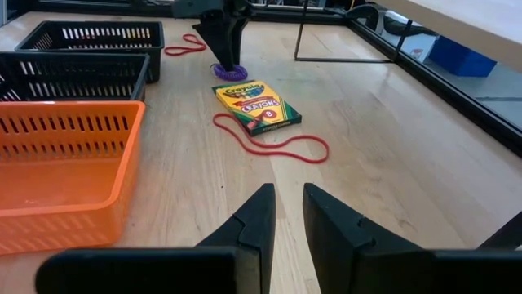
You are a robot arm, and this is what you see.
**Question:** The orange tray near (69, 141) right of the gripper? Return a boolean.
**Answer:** False

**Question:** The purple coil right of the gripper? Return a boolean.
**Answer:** False

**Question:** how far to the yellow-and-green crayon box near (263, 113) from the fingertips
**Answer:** 8.4 inches.

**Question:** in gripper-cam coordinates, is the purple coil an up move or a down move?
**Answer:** Up.

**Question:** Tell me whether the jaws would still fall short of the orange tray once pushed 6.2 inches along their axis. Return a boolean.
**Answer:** False

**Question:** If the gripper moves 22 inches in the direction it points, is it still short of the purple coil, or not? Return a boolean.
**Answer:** False

